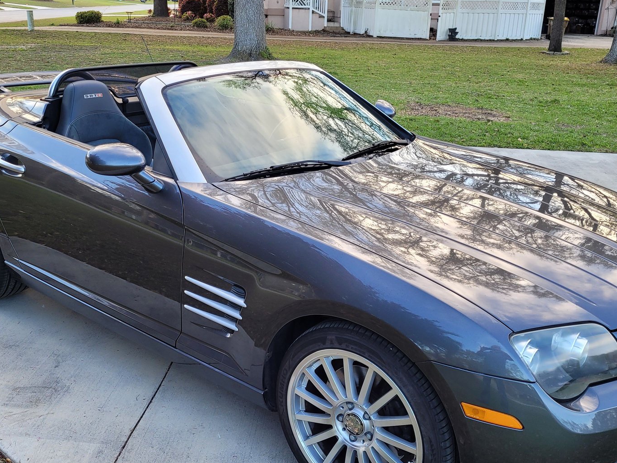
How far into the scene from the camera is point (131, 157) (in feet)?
9.19

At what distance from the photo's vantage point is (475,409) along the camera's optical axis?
2074 mm

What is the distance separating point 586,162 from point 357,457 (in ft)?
19.9

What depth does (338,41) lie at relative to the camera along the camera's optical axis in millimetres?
24173

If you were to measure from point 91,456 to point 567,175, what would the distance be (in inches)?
109

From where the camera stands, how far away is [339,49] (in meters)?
21.0

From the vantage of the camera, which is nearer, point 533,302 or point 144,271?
point 533,302

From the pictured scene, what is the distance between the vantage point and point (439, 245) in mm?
2454

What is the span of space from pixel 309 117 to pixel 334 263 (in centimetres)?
142

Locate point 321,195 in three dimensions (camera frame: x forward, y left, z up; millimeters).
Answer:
(2832, -56, 152)

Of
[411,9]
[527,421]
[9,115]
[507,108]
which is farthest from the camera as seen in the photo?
[411,9]

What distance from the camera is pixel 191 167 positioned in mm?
2919

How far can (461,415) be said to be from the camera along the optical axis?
211 centimetres

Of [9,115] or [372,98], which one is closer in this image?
[9,115]

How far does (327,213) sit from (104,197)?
1.11 m

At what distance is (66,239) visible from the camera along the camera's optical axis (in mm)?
3330

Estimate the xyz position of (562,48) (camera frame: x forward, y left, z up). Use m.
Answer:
(25.02, -9.42, 6.77)

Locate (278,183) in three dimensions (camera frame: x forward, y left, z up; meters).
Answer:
(2.93, 0.13, 0.21)

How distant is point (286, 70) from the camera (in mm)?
3928

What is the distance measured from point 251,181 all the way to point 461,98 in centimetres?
997

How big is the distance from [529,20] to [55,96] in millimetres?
29107

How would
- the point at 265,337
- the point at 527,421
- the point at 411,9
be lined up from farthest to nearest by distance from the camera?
the point at 411,9 → the point at 265,337 → the point at 527,421

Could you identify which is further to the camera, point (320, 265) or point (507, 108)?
point (507, 108)
